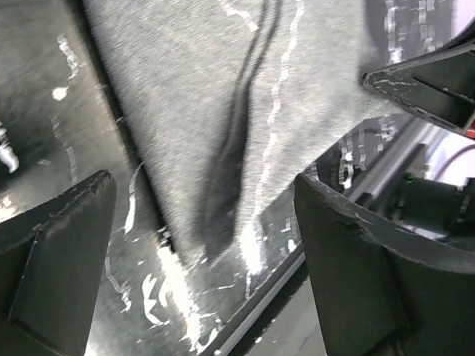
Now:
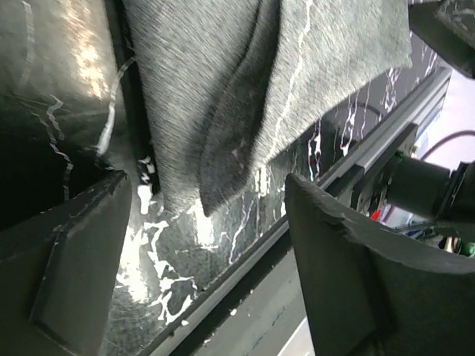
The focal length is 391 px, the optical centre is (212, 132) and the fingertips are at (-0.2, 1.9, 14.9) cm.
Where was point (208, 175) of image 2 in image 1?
[210, 234]
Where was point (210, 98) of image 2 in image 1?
[204, 176]
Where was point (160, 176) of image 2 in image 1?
[174, 240]
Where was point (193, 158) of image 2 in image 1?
[197, 223]
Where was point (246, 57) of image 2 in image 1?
[228, 141]
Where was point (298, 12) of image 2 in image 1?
[266, 98]
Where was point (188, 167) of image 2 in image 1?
[193, 231]
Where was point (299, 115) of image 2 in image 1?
[279, 177]
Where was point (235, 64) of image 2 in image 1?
[221, 147]
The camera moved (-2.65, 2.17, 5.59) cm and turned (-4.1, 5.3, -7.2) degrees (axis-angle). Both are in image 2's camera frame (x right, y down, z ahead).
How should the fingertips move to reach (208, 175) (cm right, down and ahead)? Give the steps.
Match in image 1: (210, 234)
Lens distortion: small
Without the rotation = (210, 234) rotated by (4.1, -5.3, 7.2) degrees = (163, 202)
Disparity in x = 163 − 208 = -45 px
Pixels from centre = 163 − 212 = -49 px
Depth = (focal length × move right − pixels from centre × move ahead) / disparity = (391 × (-2.65) − (-49) × 5.59) / (-45) = (-1036.15 − (-273.91)) / (-45) = -762.24 / (-45) = 16.9 cm
Right of the camera = (x − centre x) × depth / focal length = (208 − 212) × 16.9 / 391 = -0.2 cm
Down from the camera = (y − centre y) × depth / focal length = (175 − 132) × 16.9 / 391 = 1.9 cm
Offset = (right, down, depth) − fingertips = (-0.2, 1.9, 16.9) − (-0.2, 1.9, 14.9) = (0.0, 0.0, 2.0) cm
Would the fingertips close on that exact spot? maybe
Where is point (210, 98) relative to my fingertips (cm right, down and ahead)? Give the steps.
Match in image 1: (204, 176)
Lens distortion: small
Without the rotation = (204, 176) rotated by (4.1, -5.3, 7.2) degrees = (164, 144)
Disparity in x = 164 − 210 = -46 px
Pixels from centre = 164 − 212 = -48 px
Depth = (focal length × move right − pixels from centre × move ahead) / disparity = (391 × (-2.65) − (-48) × 5.59) / (-46) = (-1036.15 − (-268.32)) / (-46) = -767.83 / (-46) = 16.7 cm
Right of the camera = (x − centre x) × depth / focal length = (210 − 212) × 16.7 / 391 = -0.1 cm
Down from the camera = (y − centre y) × depth / focal length = (98 − 132) × 16.7 / 391 = -1.5 cm
Offset = (right, down, depth) − fingertips = (-0.1, -1.5, 16.7) − (-0.2, 1.9, 14.9) = (0.1, -3.4, 1.8) cm
Would the fingertips close on that exact spot? no
